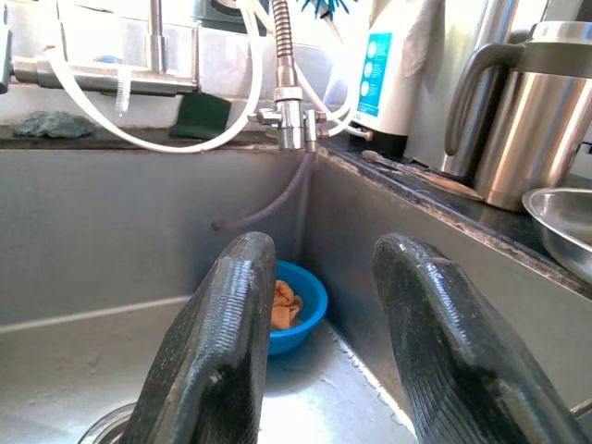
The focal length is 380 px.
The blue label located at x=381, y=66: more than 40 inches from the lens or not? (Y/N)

N

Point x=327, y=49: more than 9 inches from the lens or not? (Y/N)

Y

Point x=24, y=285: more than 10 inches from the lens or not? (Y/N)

Y

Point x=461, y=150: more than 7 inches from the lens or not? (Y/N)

Y

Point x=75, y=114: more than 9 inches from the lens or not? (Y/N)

Y

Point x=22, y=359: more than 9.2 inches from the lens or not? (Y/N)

Y

